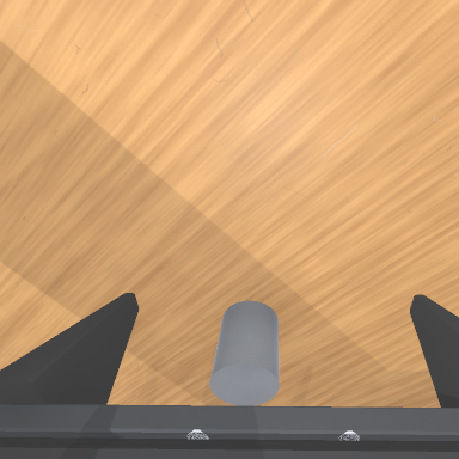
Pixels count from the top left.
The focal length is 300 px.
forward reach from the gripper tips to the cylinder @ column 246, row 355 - 0.022 metres.
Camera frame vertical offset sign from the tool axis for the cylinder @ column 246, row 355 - Down.
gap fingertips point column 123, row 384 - 0.213 metres.
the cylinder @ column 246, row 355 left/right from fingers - Left 0.015 metres.
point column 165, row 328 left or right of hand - Left.
